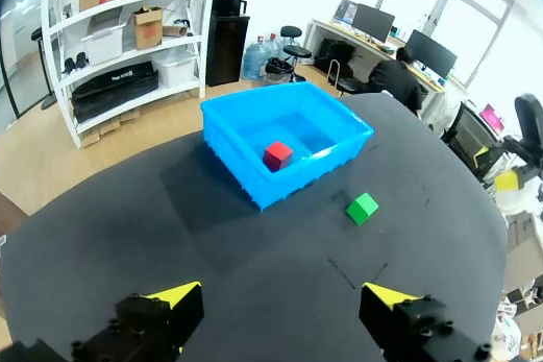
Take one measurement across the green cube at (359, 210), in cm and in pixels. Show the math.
Actual span ≈ 3.9 cm
Opposite edges: (352, 218), (371, 198)
Span in pixels = √((371 − 352)² + (218 − 198)²) = 28 px
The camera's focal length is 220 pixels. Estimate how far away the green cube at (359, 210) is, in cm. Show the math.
Depth = focal length × actual span / span in pixels = 220 × 3.9 / 28 = 30.6 cm
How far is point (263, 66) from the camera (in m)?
1.81
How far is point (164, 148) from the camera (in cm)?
30.4
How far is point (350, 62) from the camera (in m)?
2.46
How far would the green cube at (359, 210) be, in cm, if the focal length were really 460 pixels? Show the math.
Depth = focal length × actual span / span in pixels = 460 × 3.9 / 28 = 64.1 cm
